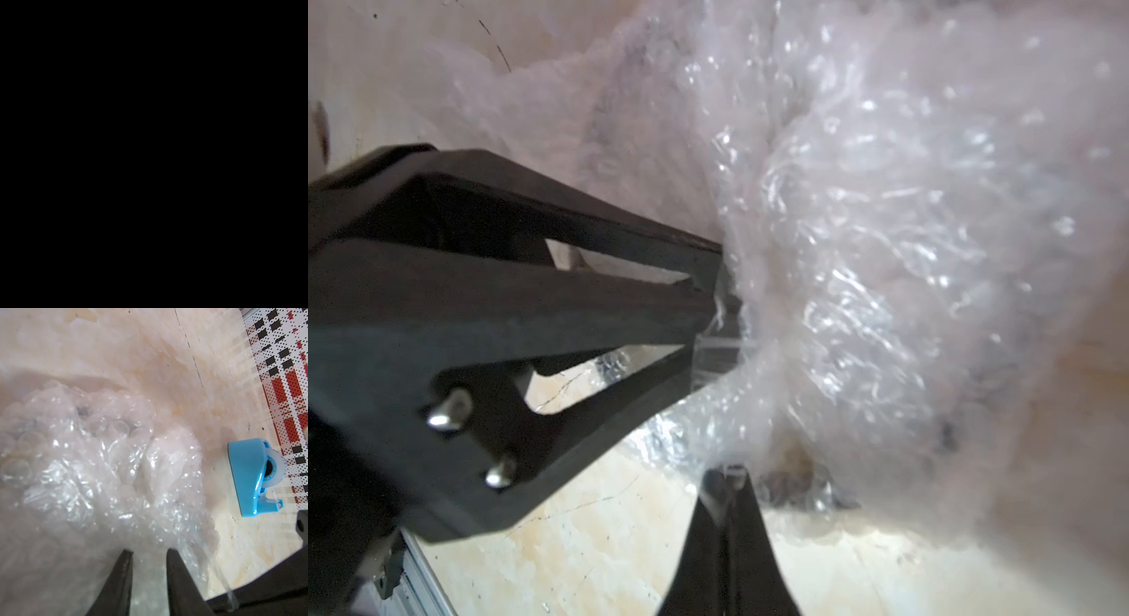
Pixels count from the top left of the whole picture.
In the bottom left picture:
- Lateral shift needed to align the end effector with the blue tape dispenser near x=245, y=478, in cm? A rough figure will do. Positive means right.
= 13
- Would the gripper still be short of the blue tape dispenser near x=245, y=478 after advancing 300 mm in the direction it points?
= No.
